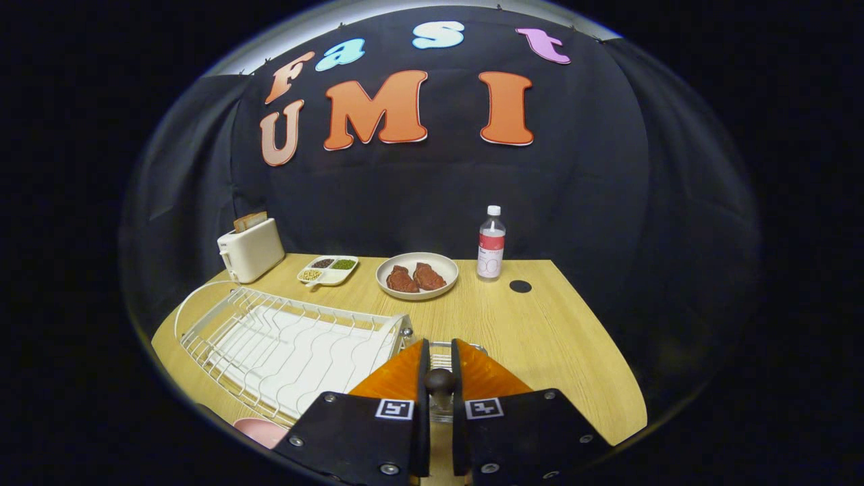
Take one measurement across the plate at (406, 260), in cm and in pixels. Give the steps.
Physical span ≈ 18.7 cm
Edge pixels: (377, 279), (457, 273)
Apparent span = √((457 − 377)² + (279 − 273)²) = 80 px
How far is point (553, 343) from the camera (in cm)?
29.1
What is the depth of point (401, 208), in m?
0.635
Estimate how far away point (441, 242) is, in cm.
66.2
